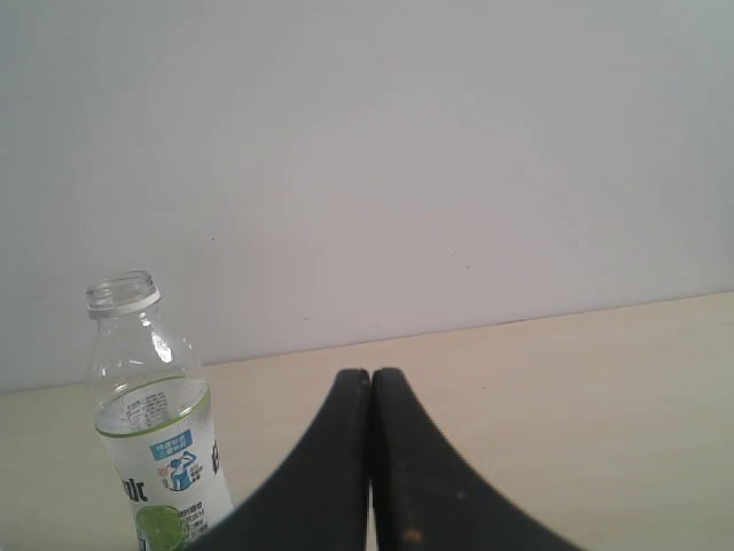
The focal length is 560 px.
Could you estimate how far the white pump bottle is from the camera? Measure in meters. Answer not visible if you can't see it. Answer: not visible
